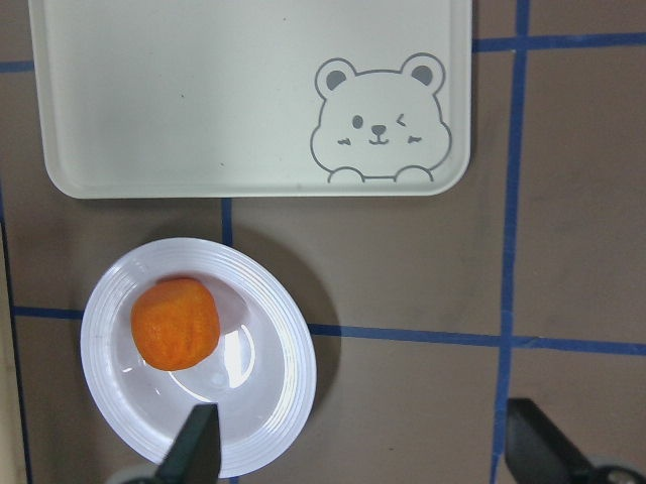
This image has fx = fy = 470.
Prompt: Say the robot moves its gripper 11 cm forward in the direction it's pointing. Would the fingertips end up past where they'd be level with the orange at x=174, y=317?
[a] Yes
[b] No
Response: b

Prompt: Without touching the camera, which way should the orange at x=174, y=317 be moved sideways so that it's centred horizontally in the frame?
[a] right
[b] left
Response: a

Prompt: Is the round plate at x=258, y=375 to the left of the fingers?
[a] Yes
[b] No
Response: a

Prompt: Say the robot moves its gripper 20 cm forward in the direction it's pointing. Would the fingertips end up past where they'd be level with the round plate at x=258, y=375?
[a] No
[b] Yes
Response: a

